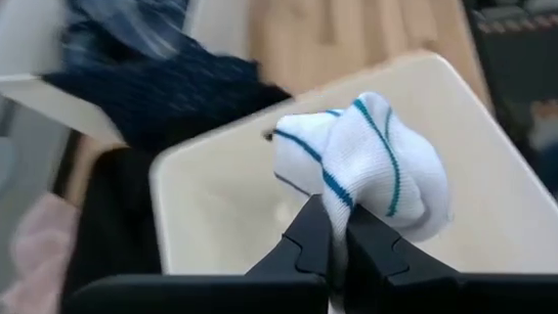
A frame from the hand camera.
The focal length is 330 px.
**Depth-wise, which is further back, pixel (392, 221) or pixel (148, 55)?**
pixel (148, 55)

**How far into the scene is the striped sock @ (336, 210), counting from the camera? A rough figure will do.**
9cm

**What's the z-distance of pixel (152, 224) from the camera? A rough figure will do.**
37cm

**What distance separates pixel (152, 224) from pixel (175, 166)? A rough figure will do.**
9cm

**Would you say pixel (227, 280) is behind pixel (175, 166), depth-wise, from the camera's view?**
no

